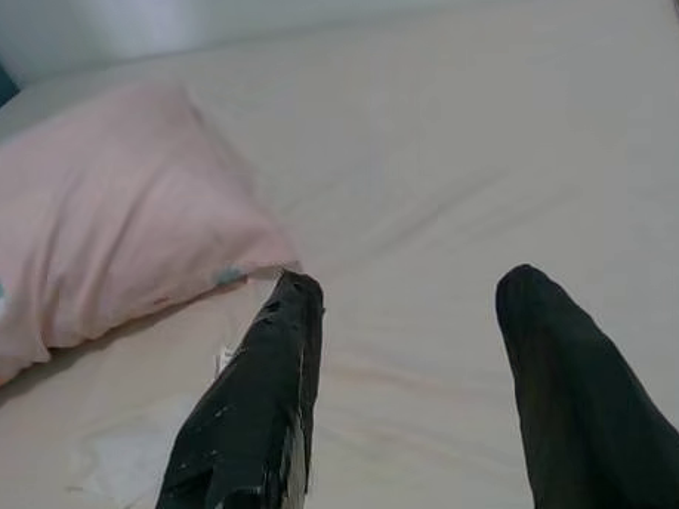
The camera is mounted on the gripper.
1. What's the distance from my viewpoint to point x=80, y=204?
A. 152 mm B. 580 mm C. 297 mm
B. 580 mm
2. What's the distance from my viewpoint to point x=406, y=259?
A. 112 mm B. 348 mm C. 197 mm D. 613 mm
D. 613 mm
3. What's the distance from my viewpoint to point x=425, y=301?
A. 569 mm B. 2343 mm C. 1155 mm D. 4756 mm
A. 569 mm
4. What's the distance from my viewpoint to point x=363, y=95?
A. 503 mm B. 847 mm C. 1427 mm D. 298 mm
B. 847 mm
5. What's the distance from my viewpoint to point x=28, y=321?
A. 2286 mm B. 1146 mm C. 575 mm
C. 575 mm
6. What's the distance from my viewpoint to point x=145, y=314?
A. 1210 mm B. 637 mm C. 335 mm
B. 637 mm
